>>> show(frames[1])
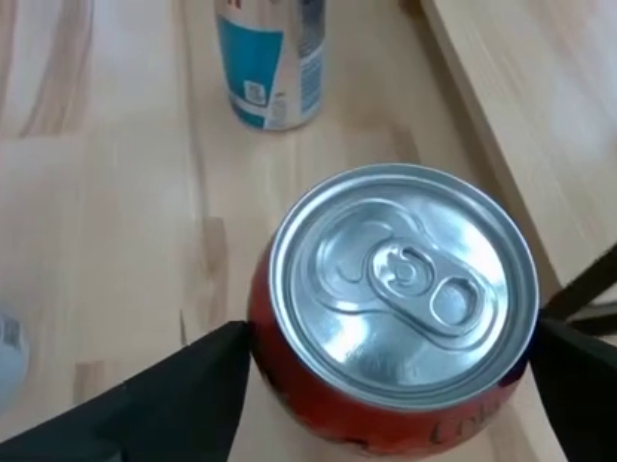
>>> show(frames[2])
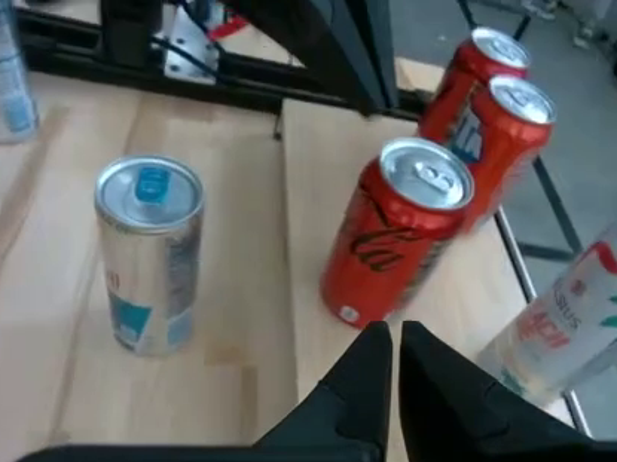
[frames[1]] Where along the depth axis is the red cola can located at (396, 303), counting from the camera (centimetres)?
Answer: Depth: 9.4 centimetres.
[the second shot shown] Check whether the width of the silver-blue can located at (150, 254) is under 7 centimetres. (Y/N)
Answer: Y
